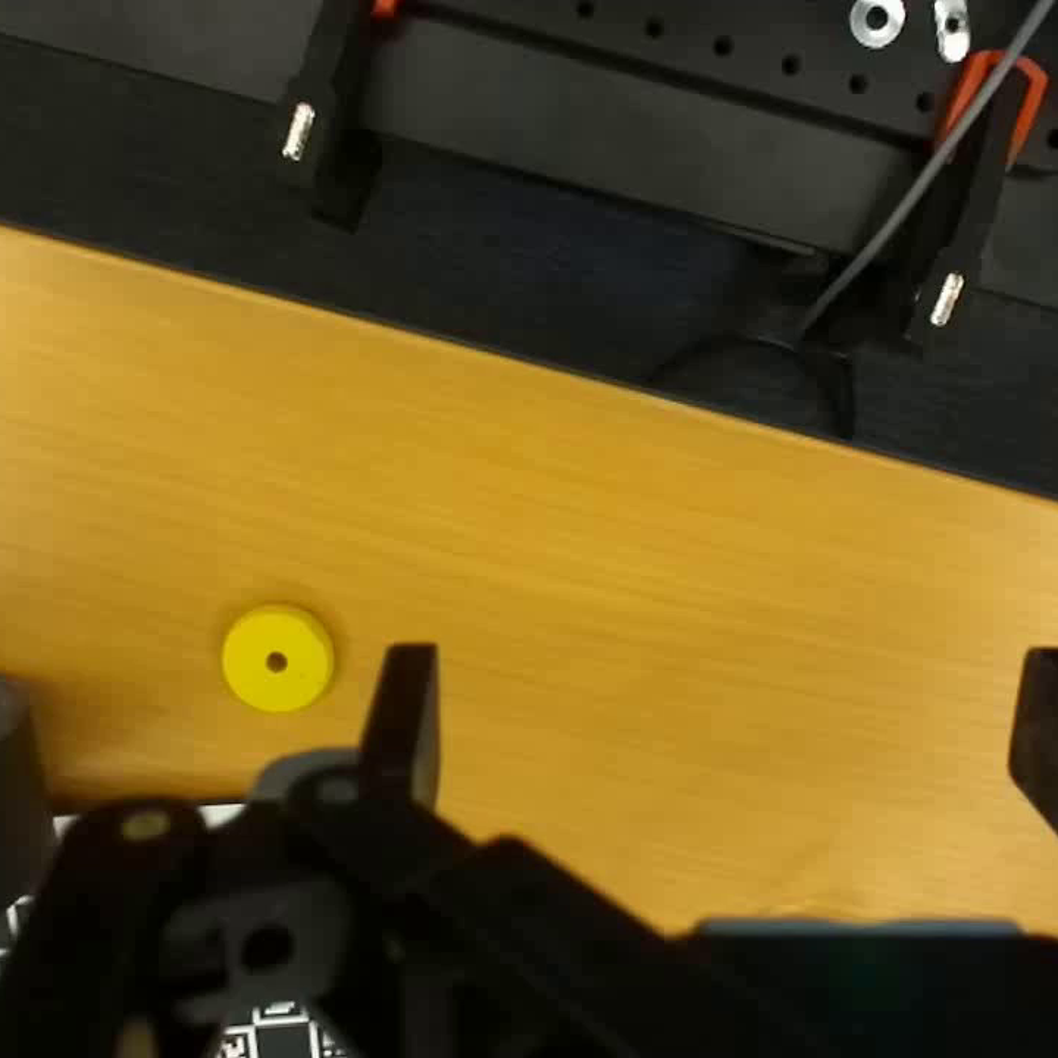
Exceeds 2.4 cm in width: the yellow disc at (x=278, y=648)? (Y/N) Y
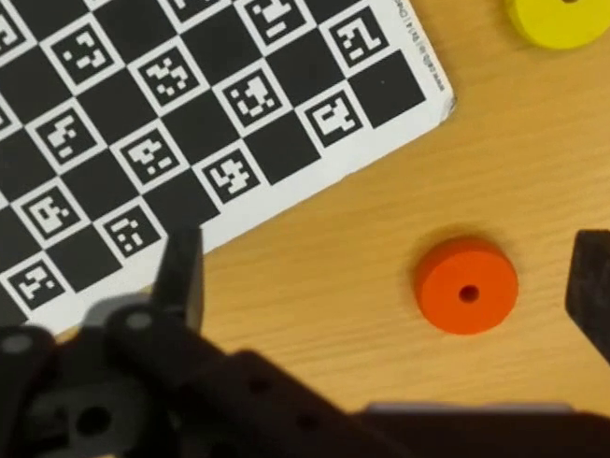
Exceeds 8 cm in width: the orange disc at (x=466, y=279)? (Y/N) N
